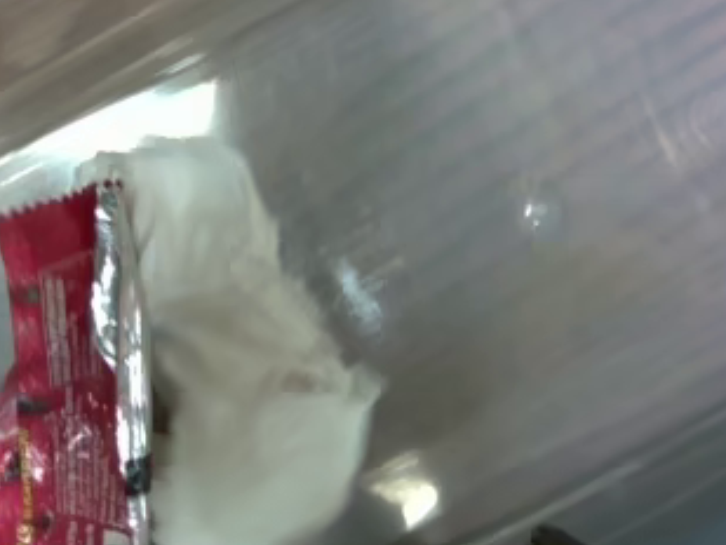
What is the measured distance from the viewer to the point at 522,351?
23.1cm

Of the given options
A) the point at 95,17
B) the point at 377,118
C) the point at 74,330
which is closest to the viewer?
the point at 74,330

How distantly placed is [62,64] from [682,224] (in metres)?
0.181

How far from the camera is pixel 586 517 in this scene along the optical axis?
0.240 meters

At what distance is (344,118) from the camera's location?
216 millimetres

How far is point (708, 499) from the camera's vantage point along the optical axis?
9.69 inches

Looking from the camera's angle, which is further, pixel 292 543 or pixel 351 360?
pixel 351 360

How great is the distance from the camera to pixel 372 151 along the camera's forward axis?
0.218 m

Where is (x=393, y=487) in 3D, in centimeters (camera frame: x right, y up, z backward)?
(0.8, -6.3, -22.6)

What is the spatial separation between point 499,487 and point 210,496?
9.6cm

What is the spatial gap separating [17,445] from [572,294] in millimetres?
158

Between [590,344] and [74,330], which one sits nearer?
[74,330]

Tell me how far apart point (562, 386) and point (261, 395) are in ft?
0.328

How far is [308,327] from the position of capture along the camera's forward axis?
0.190 metres

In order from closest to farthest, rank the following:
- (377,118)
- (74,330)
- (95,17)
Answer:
(74,330) < (95,17) < (377,118)

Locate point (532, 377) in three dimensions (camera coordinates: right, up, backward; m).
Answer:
(0.048, -0.030, -0.233)

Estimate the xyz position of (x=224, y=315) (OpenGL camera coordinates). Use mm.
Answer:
(-32, -10, -174)

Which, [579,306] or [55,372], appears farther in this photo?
[579,306]

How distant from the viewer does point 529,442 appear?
234 millimetres

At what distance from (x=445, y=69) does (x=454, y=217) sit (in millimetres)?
41

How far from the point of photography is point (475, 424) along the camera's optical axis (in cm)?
23.0

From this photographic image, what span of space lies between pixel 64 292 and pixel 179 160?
0.135 ft

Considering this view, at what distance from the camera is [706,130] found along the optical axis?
0.235m
